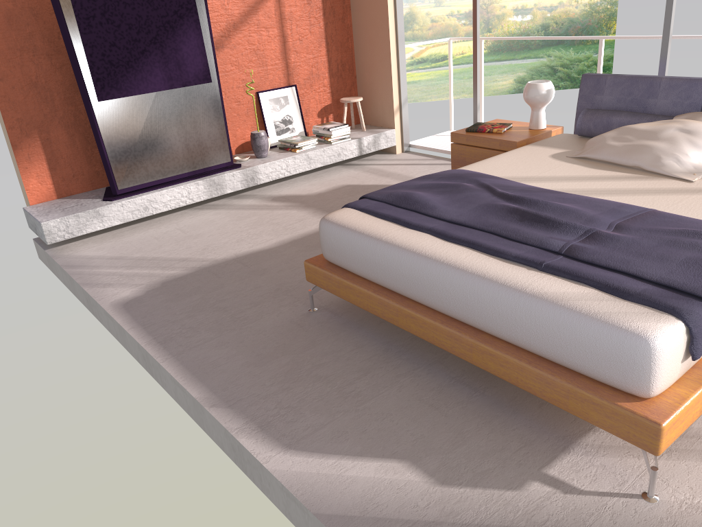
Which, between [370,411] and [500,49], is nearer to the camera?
[370,411]

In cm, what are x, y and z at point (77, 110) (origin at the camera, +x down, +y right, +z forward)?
(-125, -223, 497)

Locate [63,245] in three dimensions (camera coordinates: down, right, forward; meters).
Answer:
(-0.14, -2.27, 4.80)

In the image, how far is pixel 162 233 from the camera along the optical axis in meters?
4.85

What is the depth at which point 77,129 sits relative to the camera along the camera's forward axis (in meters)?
5.01

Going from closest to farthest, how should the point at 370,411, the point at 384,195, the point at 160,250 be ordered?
the point at 370,411 < the point at 384,195 < the point at 160,250

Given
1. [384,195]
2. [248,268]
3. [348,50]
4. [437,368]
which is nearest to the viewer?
[437,368]

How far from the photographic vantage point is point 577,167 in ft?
11.7

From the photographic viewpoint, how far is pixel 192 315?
11.5 ft

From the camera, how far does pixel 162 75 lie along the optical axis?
489 cm

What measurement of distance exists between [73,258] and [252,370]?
2318 millimetres

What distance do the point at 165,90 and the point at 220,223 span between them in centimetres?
116

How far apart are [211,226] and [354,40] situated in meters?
2.84

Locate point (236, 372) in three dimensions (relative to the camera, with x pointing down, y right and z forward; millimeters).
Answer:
(525, -548, 2921)

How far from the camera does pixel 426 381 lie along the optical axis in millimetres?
2726

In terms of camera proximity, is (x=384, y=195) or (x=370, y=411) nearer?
(x=370, y=411)

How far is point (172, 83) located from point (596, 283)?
155 inches

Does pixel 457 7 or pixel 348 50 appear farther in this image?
pixel 457 7

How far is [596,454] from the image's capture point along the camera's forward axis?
7.29ft

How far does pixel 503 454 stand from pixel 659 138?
84.6 inches

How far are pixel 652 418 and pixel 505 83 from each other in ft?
73.3

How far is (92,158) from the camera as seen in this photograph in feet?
16.9

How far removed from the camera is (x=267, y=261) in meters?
4.15
